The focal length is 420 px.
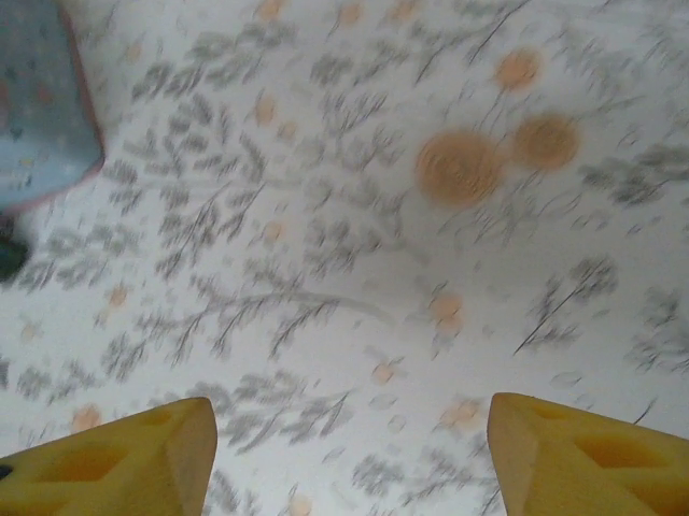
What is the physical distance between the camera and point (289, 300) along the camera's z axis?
0.210 m

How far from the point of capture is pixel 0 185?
22.4 cm

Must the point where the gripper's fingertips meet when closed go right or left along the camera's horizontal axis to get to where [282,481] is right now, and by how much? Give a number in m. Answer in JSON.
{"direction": "left", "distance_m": 0.032}

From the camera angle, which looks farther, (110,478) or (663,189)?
(663,189)

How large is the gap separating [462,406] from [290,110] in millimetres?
171

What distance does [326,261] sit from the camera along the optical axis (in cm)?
20.8

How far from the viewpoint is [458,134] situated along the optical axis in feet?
0.662

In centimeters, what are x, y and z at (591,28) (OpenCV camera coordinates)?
(11.4, -10.7, 19.4)

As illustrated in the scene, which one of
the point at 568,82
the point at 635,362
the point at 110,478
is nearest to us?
the point at 110,478

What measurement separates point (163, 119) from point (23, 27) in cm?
8.0

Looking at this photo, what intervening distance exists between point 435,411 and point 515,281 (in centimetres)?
6.8

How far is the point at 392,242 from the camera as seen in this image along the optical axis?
202mm

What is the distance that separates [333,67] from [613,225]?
0.512 feet

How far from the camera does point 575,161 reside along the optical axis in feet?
0.617

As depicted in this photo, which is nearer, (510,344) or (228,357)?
(510,344)

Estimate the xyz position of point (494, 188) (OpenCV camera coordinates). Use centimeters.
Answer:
(6.8, -3.2, 19.5)

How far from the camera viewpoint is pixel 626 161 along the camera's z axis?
0.183 metres

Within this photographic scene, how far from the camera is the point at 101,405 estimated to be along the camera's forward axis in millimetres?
225

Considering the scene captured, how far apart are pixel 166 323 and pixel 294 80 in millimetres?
147

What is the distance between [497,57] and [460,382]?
155 mm

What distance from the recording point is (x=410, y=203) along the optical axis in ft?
0.664

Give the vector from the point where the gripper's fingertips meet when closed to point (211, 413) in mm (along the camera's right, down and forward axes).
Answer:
(-32, -1, 0)

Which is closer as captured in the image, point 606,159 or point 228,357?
point 606,159

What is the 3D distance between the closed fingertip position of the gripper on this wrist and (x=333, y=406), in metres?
0.110

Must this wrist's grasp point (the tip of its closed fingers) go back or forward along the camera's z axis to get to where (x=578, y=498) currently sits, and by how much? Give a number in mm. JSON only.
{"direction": "back", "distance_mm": 34}

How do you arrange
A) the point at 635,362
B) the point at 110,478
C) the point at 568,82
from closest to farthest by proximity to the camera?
the point at 110,478 → the point at 635,362 → the point at 568,82

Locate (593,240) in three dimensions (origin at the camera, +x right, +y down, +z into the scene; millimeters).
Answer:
(107, -8, 182)
